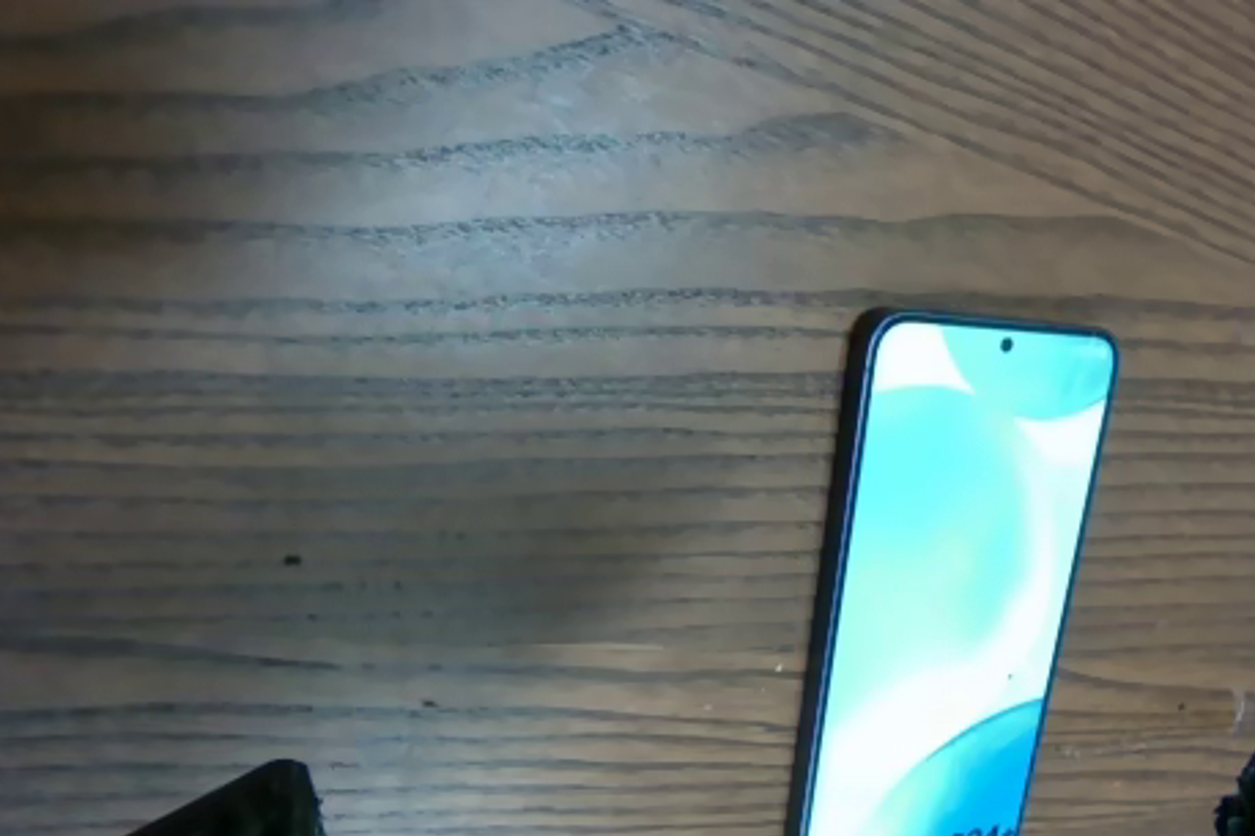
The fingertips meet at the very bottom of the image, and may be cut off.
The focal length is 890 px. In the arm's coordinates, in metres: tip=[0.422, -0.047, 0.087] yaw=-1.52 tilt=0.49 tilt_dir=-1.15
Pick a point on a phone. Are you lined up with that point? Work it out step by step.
Phone: at (979, 393)
Going straight down, the gripper lands at: (533, 541)
Error right in the image ≈ 0.101 m
Error up in the image ≈ 0.025 m
Image right, in the arm's axes = (cos(yaw), sin(yaw)) = (cos(-1.52), sin(-1.52)) = (0.051, -0.999)
Image up, in the arm's axes = (-sin(yaw), cos(yaw)) = (0.999, 0.051)
Move = error right · image right + error up · image up = 0.101 · (0.051, -0.999) + 0.025 · (0.999, 0.051) = (0.030, -0.100) m
Goal = tip + move = (0.422, -0.047) + (0.030, -0.100) = (0.452, -0.147) m
Distance to move = √(0.030² + (-0.100)²) = 0.104 m
Lined up (within 0.02 m)? 0.104 ≥ 0.02, so no
